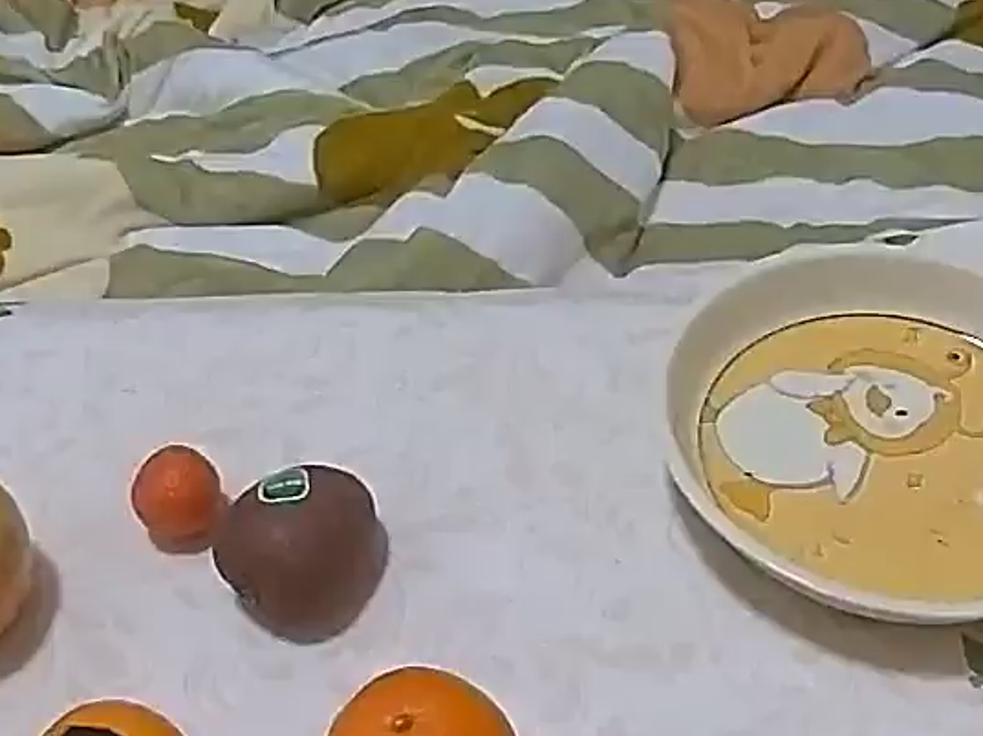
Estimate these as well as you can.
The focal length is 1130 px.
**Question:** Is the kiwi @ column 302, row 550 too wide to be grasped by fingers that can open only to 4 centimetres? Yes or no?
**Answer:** yes

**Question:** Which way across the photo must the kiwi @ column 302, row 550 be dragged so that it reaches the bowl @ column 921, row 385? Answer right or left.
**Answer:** right

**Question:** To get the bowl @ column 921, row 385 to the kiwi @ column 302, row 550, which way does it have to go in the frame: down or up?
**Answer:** down

